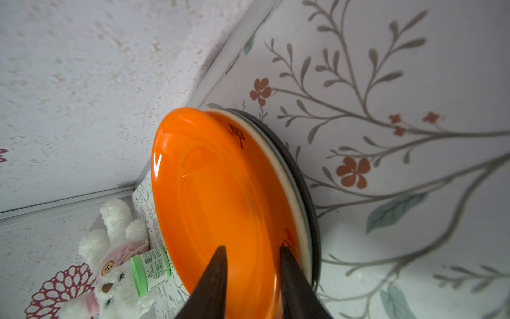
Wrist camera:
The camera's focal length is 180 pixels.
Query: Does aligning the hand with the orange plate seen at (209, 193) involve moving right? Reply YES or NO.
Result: NO
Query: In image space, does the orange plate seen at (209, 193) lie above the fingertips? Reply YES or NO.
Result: YES.
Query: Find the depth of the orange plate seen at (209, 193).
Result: It's roughly 16.0 centimeters from the lens.
